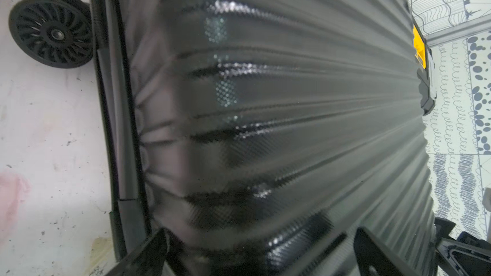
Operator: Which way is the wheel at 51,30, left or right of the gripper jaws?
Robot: Left
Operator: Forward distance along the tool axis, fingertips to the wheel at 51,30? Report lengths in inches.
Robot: 5.1 in
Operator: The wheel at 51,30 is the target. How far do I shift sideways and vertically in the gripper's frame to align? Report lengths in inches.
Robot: 7.4 in to the left, 3.3 in up
